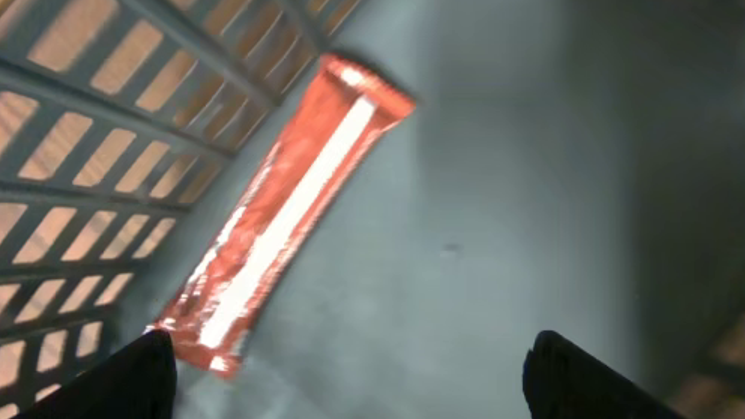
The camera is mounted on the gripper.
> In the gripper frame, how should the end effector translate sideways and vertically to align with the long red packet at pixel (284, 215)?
3.2cm to the left, then 5.2cm down
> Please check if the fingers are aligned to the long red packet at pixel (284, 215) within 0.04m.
no
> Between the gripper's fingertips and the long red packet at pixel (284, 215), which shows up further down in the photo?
the gripper's fingertips
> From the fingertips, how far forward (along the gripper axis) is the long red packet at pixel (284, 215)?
around 14.8cm
